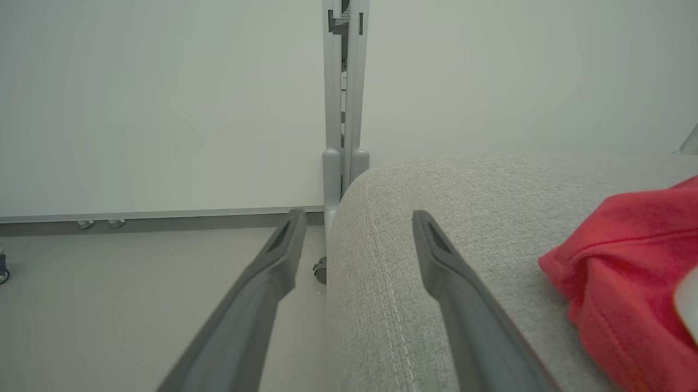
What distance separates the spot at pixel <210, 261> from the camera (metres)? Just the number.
0.620
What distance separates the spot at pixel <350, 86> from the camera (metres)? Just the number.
0.542
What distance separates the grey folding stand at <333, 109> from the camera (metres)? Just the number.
0.564
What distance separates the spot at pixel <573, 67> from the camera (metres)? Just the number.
0.556
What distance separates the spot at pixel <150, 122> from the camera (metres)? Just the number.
0.536
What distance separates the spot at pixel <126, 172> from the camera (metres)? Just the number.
0.588
